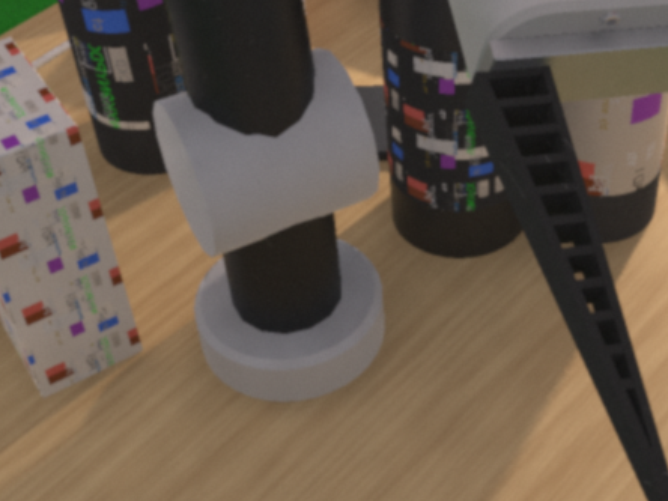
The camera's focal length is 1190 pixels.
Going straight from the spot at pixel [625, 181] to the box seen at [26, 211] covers 13 inches.
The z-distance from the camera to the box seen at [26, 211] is 23 inches.
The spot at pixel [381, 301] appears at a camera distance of 26 inches.
